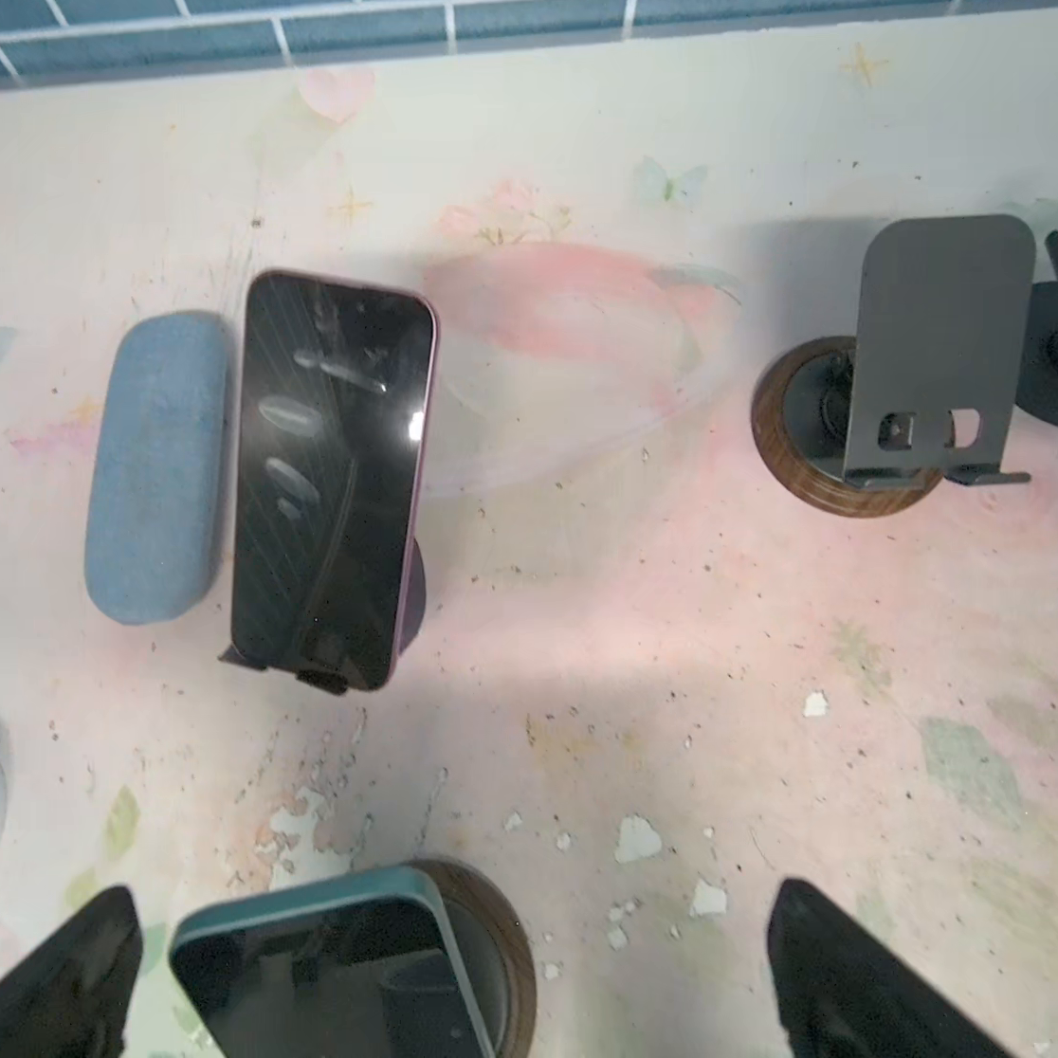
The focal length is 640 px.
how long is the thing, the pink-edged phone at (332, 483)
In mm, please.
147

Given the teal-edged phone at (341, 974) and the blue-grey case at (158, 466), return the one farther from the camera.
blue-grey case

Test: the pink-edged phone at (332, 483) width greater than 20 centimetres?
no

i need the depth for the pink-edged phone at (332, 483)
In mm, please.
241

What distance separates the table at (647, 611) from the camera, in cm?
31.1

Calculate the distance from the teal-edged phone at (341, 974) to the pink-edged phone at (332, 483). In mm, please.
147

